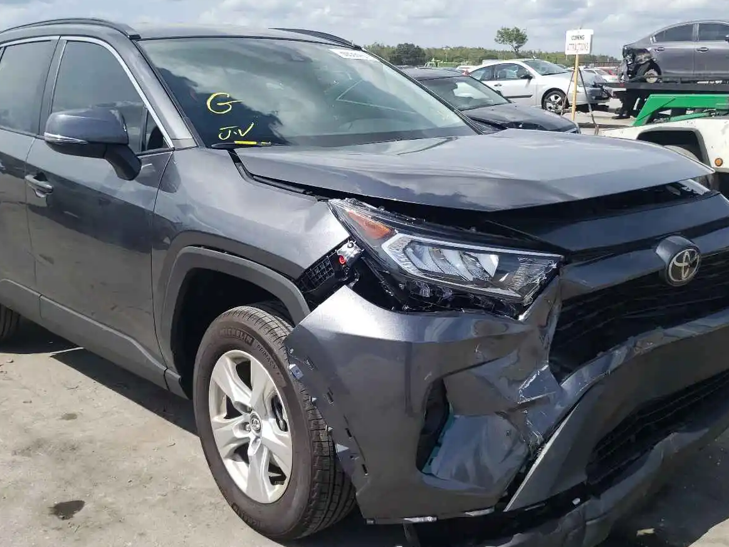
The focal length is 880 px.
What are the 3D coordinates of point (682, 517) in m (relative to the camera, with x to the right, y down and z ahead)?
(1.15, 0.88, 3.18)

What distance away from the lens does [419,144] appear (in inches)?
137

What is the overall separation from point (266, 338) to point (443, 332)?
659mm

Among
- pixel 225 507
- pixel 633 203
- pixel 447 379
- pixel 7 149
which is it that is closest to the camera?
pixel 447 379

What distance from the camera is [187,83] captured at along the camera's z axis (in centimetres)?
356

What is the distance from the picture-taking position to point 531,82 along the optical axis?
2371 cm

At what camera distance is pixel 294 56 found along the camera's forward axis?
4052 mm

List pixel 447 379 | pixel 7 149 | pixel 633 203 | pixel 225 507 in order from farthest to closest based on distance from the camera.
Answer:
pixel 7 149, pixel 225 507, pixel 633 203, pixel 447 379

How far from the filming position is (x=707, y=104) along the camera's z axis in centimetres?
1102

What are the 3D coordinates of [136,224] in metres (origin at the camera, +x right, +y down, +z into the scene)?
(-0.88, -0.19, 3.39)

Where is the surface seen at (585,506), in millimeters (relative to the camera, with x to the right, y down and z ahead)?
(639, 674, 2534)

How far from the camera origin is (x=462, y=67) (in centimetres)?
2902

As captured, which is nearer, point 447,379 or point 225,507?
point 447,379

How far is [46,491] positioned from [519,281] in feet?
7.16

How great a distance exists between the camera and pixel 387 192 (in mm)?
2585

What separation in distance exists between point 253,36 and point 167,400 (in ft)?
6.12

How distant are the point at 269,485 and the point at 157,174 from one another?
1.25m

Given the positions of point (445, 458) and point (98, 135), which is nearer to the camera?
point (445, 458)

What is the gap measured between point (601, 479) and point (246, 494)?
123 centimetres

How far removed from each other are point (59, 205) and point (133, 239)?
66 centimetres

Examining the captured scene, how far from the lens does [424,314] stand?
243cm

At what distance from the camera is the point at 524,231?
2.54 metres

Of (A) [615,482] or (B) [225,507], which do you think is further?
(B) [225,507]
